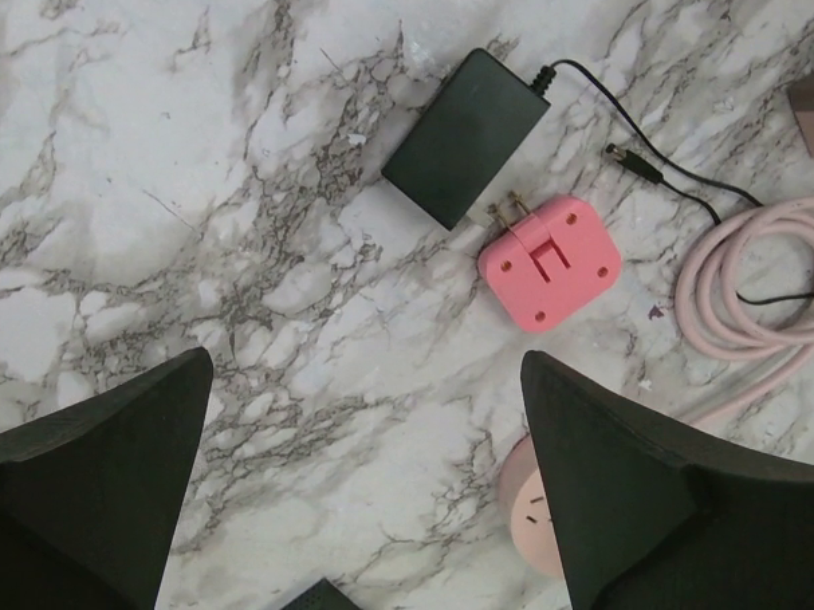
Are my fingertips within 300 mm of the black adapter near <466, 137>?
Yes.

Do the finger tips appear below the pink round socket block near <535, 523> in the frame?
No.

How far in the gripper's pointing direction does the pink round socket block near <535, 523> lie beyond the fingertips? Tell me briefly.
It's 12 mm.

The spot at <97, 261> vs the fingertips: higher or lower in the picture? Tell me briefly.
In the picture, the spot at <97, 261> appears higher than the fingertips.

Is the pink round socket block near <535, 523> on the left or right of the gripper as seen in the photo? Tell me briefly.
Going by the photo, right.

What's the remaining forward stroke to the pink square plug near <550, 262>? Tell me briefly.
Approximately 105 mm.

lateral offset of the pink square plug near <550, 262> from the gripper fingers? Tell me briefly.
Estimate: 90 mm to the right.

